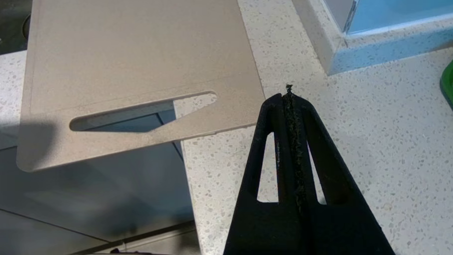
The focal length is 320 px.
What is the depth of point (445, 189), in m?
0.290
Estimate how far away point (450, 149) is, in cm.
30.8
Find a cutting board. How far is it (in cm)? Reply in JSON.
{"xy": [137, 43], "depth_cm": 38.2}
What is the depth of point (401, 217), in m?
0.280
